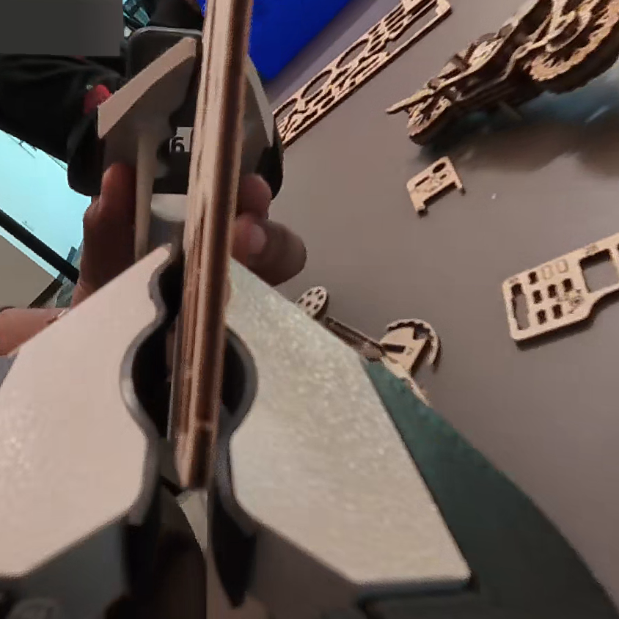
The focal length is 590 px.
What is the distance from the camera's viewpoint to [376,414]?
3.49 inches

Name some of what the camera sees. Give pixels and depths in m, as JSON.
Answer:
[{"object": "partly built wooden model", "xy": [555, 45], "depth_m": 0.230}]

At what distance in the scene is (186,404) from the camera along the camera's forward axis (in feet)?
0.31

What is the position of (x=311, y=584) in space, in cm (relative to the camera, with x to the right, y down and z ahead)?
(-0.1, 3.1, 6.9)

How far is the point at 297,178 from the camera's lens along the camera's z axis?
412 mm

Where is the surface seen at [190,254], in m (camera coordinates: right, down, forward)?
(-0.023, -0.010, 0.105)

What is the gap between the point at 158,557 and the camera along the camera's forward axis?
241mm

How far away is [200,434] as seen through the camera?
8.4 cm

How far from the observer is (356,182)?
349 mm

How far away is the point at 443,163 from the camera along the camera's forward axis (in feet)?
0.97

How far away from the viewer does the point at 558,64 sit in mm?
231
